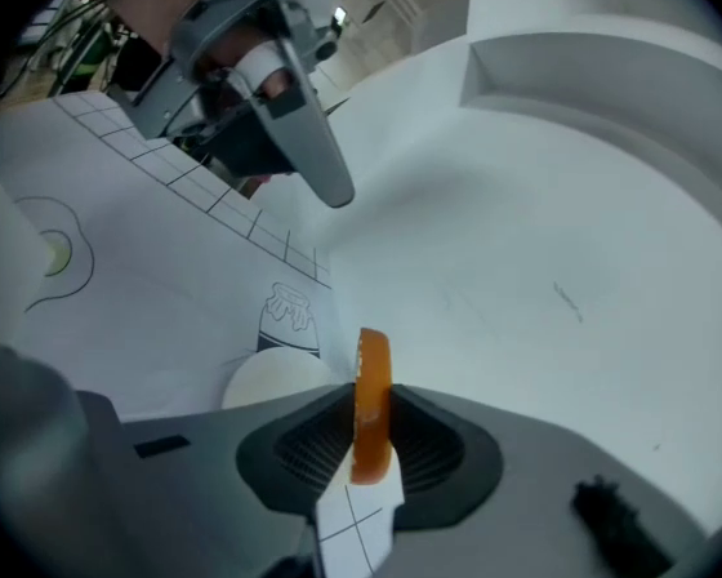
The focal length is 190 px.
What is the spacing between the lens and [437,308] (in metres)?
0.24

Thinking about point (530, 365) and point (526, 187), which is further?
point (526, 187)

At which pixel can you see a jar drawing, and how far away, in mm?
(289, 308), 262 mm

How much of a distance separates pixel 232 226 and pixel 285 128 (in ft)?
0.73

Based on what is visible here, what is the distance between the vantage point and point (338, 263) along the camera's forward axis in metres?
0.42

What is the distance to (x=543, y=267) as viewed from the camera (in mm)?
164

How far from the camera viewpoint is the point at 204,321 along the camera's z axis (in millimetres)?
160

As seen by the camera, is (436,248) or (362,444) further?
(436,248)

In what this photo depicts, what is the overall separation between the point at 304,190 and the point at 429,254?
1.483ft

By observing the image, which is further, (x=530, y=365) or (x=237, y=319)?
(x=237, y=319)

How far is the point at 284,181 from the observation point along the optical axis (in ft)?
1.70

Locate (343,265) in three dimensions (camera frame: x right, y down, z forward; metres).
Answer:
(-0.037, -0.050, 0.407)

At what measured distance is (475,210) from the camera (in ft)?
0.82

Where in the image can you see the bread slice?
[374,390]

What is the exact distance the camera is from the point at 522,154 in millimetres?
220

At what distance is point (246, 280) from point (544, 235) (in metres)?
0.37

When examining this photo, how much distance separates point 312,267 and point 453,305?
262 mm

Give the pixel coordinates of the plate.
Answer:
(276, 377)

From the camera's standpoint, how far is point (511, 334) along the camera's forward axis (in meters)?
0.17

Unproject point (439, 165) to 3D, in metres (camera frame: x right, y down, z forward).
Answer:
(0.158, -0.254, 0.340)
